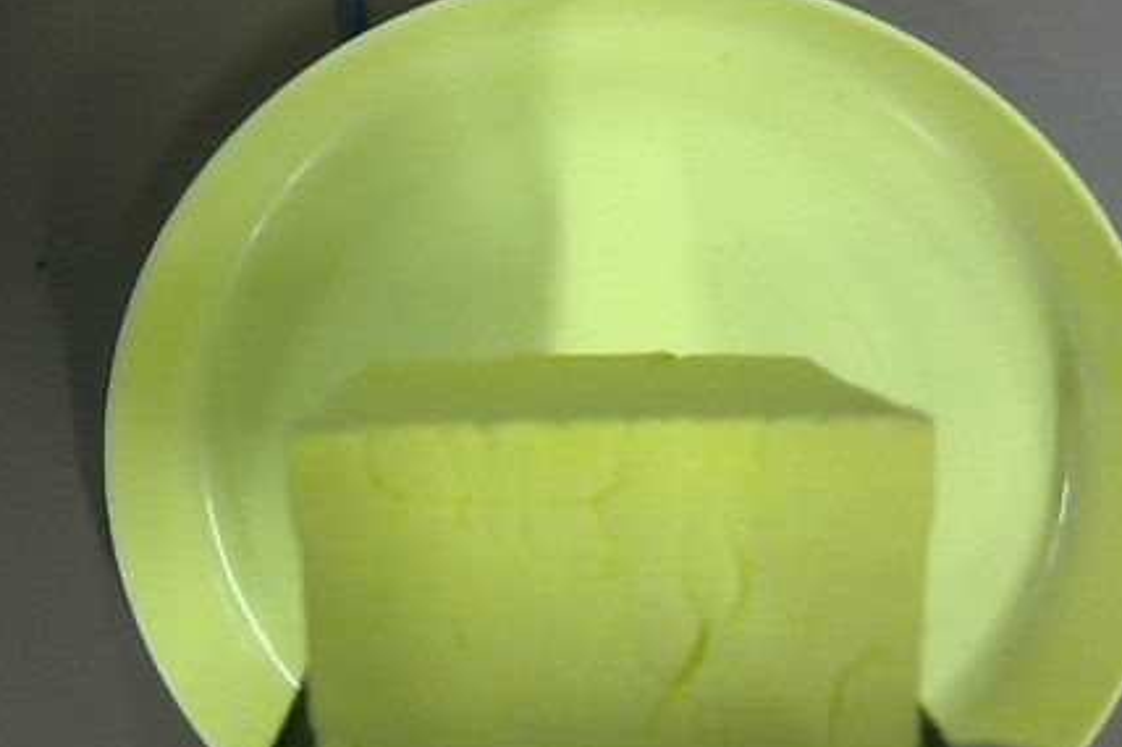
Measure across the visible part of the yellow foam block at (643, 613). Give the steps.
Real span ~ 5.8 cm
Opposite edges: (308, 613), (921, 613)
Span in pixels = 921 - 308 = 613 px
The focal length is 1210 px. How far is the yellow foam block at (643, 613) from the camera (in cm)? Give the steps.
Depth = focal length * real span / span in pixels = 1210 * 5.8 / 613 = 11.4 cm
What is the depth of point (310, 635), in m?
0.117
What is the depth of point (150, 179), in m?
0.233
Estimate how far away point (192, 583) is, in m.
0.239
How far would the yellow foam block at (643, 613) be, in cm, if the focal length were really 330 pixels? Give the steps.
Depth = focal length * real span / span in pixels = 330 * 5.8 / 613 = 3.1 cm
